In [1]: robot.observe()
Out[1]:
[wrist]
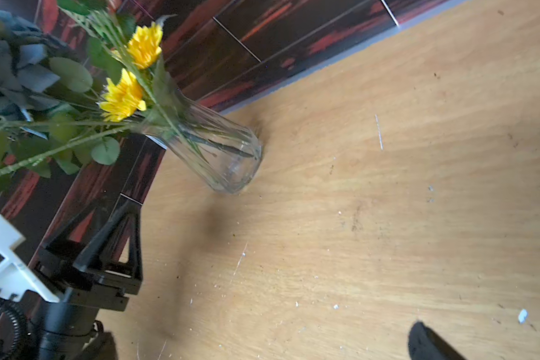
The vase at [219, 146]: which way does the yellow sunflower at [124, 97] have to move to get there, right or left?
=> right
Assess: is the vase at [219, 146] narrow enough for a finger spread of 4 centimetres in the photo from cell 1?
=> nope
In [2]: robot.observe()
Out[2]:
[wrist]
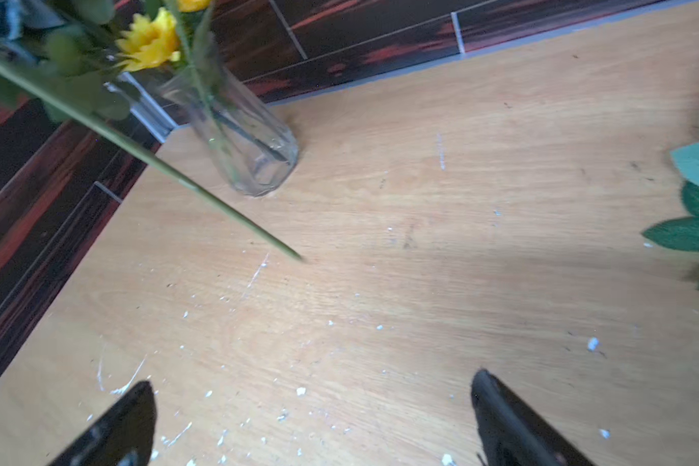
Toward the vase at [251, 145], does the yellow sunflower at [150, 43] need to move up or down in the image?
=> down
